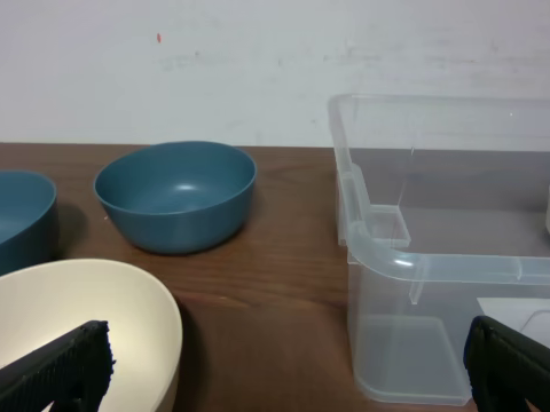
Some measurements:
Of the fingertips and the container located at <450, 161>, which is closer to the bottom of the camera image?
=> The fingertips
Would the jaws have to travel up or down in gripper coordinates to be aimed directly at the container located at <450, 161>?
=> down
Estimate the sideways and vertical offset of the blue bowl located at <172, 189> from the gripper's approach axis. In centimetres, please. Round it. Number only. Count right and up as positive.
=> [-14, -11]
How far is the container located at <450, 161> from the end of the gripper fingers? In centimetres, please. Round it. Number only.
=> 37
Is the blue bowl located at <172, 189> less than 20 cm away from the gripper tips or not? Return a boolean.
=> False
